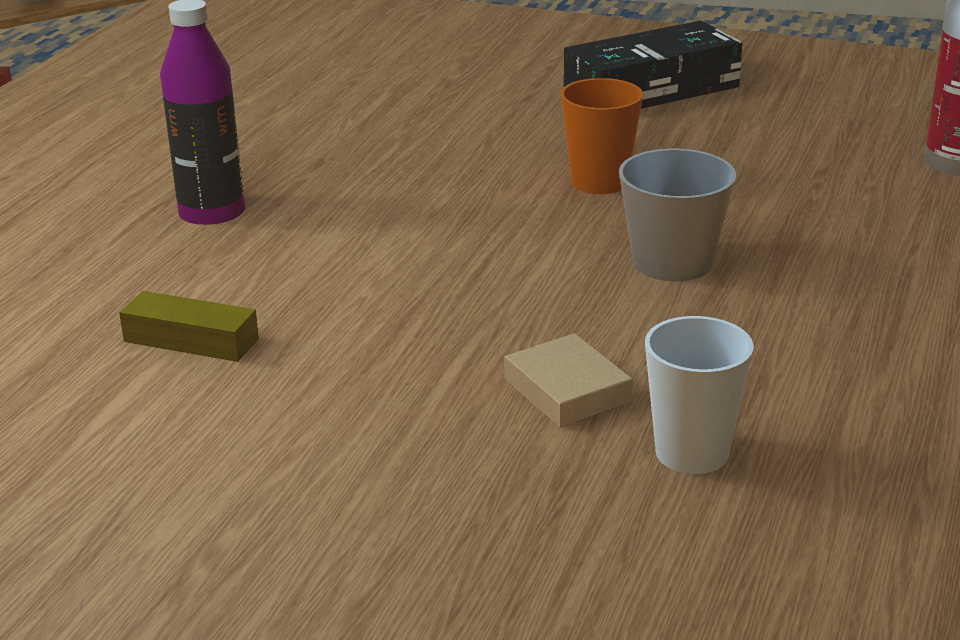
Tell which is farther away: the box @ (568,379) or the bottle @ (200,120).
=> bottle
Tell which is farther away: the block @ (189,325) or the cup @ (600,131).
=> cup
Tell which is farther away: pixel (578,16) or pixel (896,267).
=> pixel (578,16)
Tell which is farther away: pixel (577,79) or pixel (476,355).
=> pixel (577,79)
how far away is pixel (799,263) from the camera in this shot
Measure in metres. Leave out the unit.
=> 1.2
Pixel (646,285) is how far from the camera, in metres? Leave out the unit.
=> 1.2
Not the pixel distance, the real one: how far is pixel (577,79) from the cup @ (600,131), in metres? Leave out the unit.
=> 0.2
Depth of pixel (713,257) from the viewer, in metres? Leave out the unit.
=> 1.2
